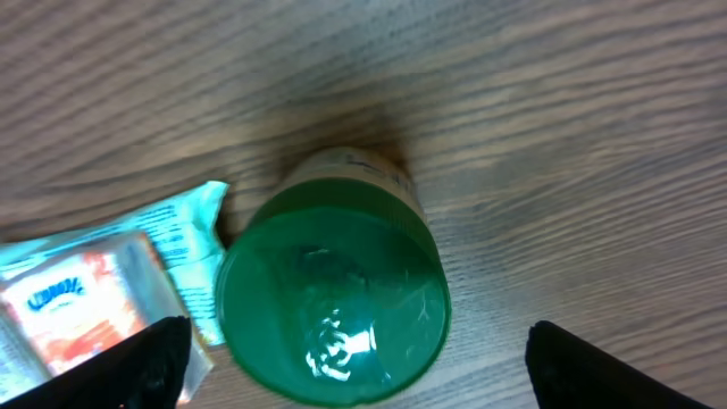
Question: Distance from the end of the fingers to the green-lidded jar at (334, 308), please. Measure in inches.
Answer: 0.4 in away.

